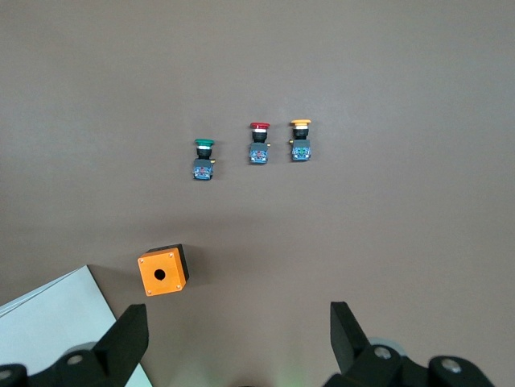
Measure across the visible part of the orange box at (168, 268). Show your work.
Physical size: about 8.8 cm
Endpoints: (141, 275), (186, 265)
Size in the image = sqrt((186 - 141)^2 + (275 - 265)^2) = 46 px
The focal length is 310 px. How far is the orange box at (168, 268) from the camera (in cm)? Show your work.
Distance from the camera = focal length * physical size / size in the image = 310 * 8.8 / 46 = 59.3 cm
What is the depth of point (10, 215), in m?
0.654
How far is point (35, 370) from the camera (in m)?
0.444
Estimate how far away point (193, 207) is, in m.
0.648
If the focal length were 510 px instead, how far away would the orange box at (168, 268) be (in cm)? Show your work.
Distance from the camera = focal length * physical size / size in the image = 510 * 8.8 / 46 = 97.6 cm
